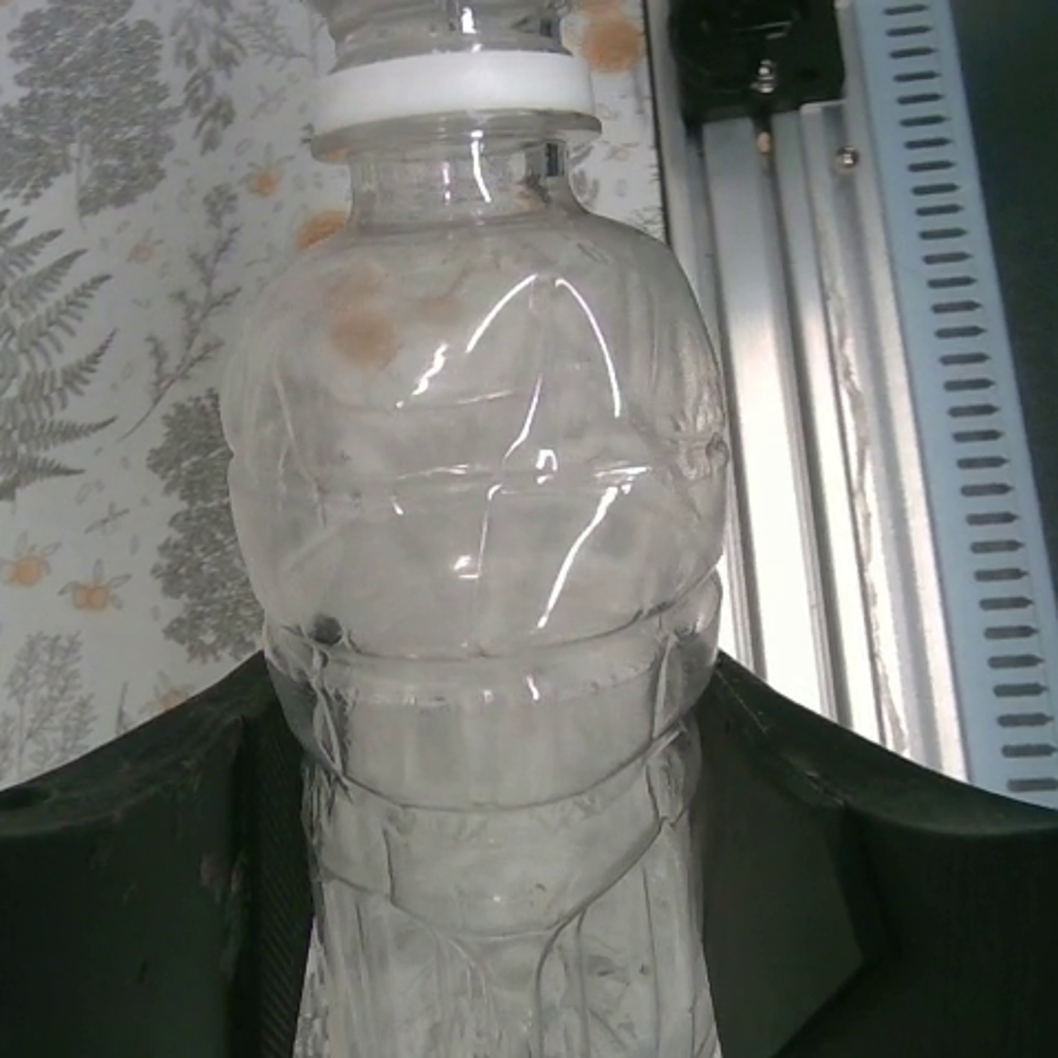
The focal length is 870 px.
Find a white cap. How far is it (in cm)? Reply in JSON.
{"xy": [446, 82], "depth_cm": 9.3}
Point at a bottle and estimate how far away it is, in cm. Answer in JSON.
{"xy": [474, 428], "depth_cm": 9.1}
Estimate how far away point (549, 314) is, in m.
0.09
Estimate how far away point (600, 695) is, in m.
0.10
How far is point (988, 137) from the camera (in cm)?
36.5
